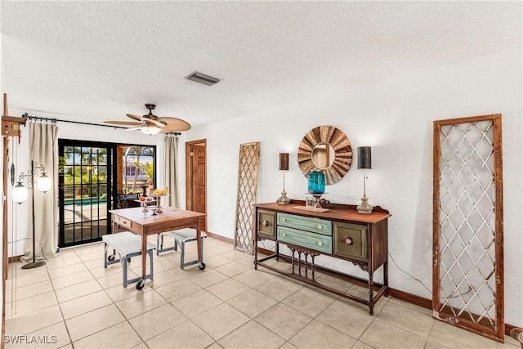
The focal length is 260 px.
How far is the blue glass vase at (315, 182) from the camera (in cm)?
309.4
